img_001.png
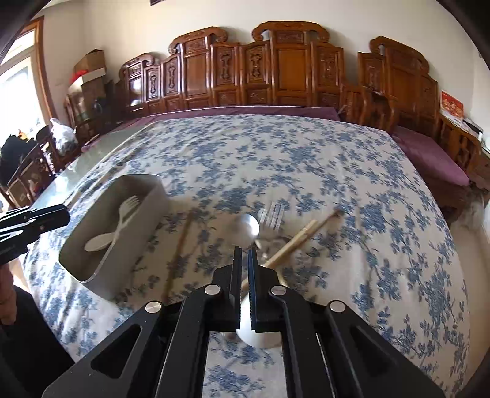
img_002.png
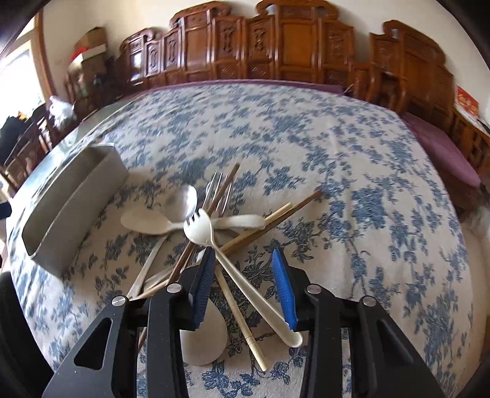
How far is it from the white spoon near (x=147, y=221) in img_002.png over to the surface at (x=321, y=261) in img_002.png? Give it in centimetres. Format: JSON {"estimate_cm": 18.0}
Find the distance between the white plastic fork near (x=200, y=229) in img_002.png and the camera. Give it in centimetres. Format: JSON {"estimate_cm": 14.7}
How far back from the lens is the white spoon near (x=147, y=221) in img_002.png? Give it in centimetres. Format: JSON {"estimate_cm": 18.6}
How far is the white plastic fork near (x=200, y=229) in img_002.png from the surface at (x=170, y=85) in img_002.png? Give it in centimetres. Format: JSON {"estimate_cm": 154.6}
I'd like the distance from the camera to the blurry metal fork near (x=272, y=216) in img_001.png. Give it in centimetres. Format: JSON {"estimate_cm": 27.1}
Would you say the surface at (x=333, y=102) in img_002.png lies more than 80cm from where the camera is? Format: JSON {"estimate": false}
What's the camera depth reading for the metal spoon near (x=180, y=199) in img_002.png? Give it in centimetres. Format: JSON {"estimate_cm": 20.7}
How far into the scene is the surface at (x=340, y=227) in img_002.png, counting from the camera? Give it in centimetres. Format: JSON {"estimate_cm": 17.0}
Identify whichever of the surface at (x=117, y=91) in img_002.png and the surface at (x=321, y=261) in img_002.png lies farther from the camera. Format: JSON {"estimate": "surface at (x=117, y=91) in img_002.png"}
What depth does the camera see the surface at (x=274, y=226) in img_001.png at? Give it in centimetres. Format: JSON {"estimate_cm": 25.5}
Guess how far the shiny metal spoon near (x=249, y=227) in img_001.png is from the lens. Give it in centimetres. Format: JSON {"estimate_cm": 25.0}
